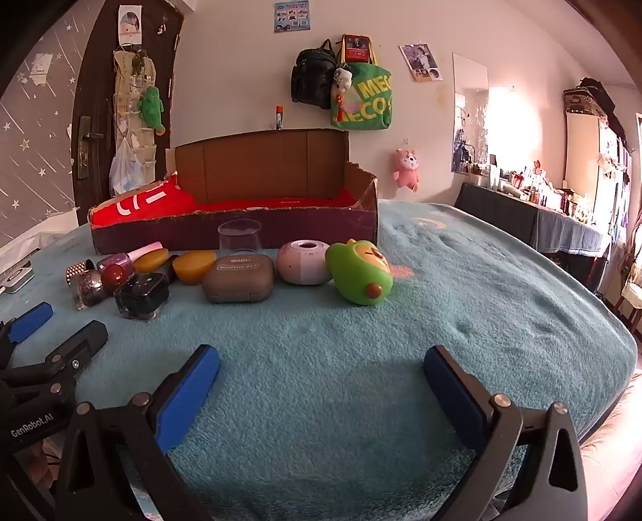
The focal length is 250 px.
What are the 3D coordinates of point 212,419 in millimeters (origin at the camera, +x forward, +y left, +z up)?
(77, 42, -55)

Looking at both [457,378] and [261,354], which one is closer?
[457,378]

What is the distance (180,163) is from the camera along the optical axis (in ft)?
1.330

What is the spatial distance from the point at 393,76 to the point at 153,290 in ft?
5.054

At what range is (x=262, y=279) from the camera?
0.495 ft

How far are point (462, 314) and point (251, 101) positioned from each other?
144.4 centimetres

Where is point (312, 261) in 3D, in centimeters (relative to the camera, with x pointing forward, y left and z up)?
(16.4, 0.6, 1.1)

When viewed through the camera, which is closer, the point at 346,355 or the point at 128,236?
the point at 346,355

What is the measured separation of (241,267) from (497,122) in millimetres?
1891

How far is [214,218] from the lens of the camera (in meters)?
0.206

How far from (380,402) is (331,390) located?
0.069 feet

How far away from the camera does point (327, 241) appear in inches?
9.11

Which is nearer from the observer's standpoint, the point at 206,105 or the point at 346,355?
the point at 346,355

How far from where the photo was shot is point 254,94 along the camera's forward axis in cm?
104.3

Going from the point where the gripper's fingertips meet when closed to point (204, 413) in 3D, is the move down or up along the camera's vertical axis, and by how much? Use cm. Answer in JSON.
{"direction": "down", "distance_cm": 1.8}

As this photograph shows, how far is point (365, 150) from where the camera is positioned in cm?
122.1

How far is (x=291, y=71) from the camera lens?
0.987m

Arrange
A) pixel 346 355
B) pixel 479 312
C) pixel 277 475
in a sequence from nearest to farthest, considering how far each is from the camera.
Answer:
pixel 277 475
pixel 346 355
pixel 479 312

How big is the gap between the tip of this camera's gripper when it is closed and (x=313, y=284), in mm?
51

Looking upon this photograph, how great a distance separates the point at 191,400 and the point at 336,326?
0.084 m

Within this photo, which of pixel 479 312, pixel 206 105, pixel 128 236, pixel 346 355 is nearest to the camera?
pixel 346 355

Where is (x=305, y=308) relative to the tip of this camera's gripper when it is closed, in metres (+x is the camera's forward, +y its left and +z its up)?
(0.020, 0.011, 0.018)

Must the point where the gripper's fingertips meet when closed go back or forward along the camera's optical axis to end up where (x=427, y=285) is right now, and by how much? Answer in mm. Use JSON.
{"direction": "forward", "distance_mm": 45}

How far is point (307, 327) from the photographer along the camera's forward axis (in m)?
0.132

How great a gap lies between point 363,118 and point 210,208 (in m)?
0.993

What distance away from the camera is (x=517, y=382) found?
86 mm

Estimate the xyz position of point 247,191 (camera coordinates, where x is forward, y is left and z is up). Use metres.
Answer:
(0.444, 0.144, 0.169)
